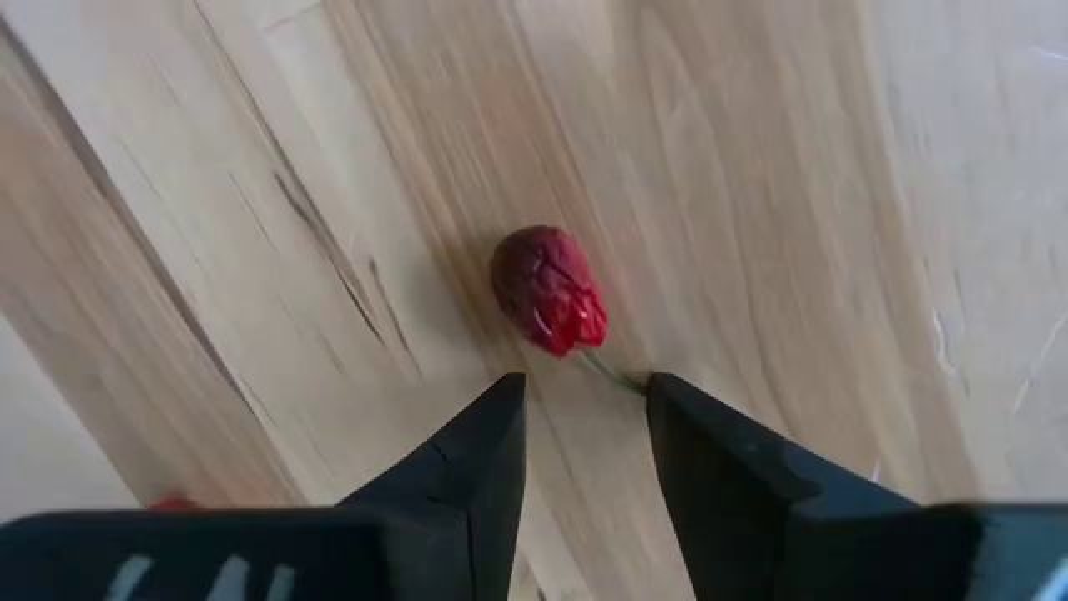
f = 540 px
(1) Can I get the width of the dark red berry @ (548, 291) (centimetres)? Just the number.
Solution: 1.7
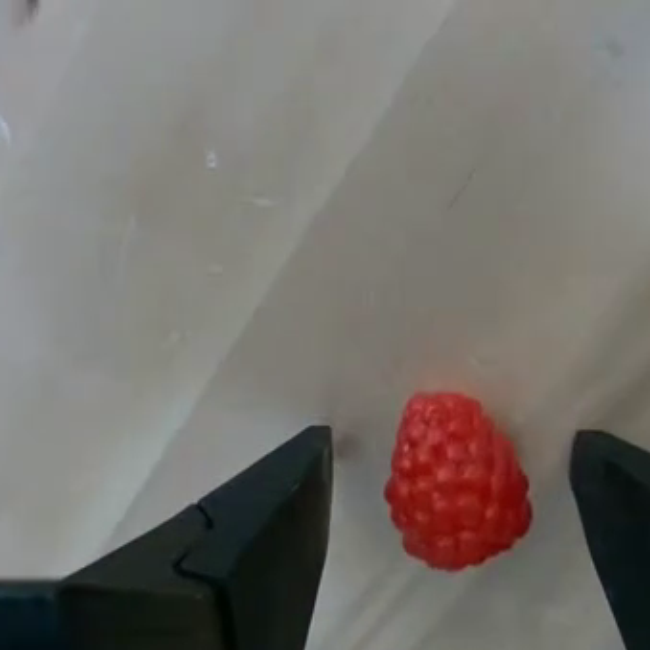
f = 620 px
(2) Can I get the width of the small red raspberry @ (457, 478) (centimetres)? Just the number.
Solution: 2.2
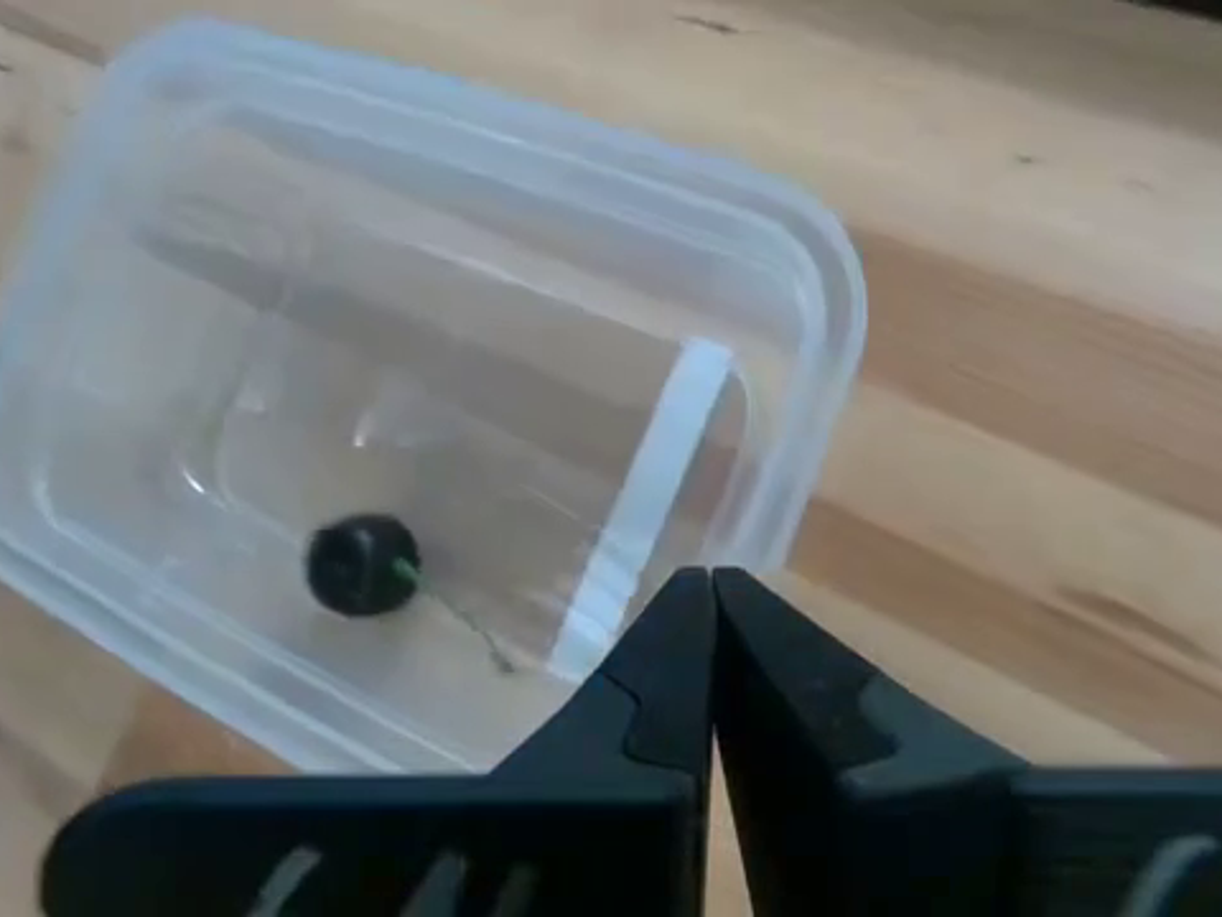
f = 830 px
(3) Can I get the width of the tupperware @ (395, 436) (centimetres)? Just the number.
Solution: 17.7
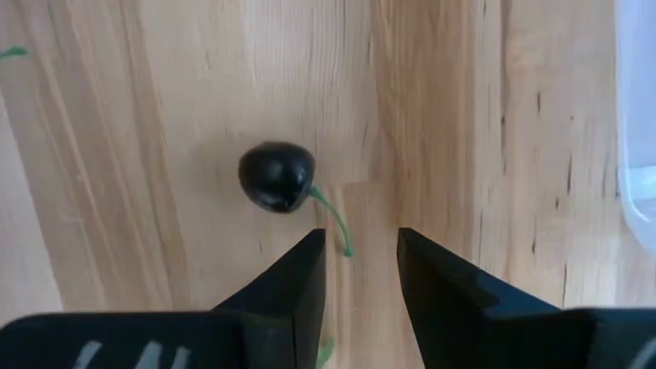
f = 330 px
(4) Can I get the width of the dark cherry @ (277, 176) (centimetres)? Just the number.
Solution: 2.5
